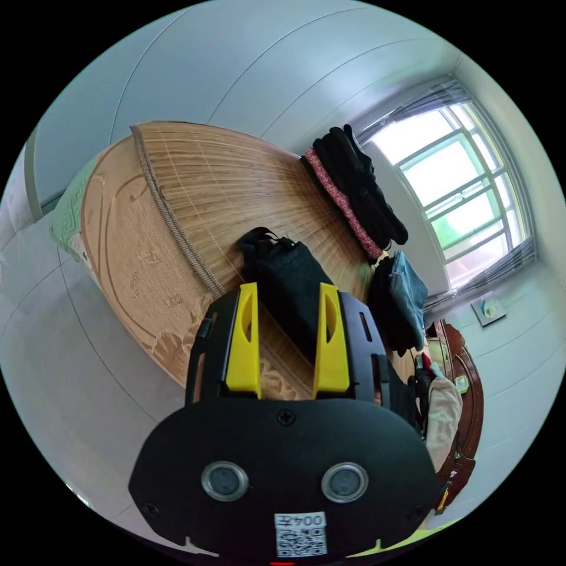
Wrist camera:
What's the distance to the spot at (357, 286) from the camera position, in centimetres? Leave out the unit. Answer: 53.4
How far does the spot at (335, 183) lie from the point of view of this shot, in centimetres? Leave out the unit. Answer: 64.1
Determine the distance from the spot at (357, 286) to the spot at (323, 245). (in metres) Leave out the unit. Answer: 0.195
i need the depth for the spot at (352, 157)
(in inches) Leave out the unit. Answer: 20.3
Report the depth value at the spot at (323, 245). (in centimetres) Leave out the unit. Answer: 45.6
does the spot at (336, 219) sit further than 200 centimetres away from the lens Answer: no
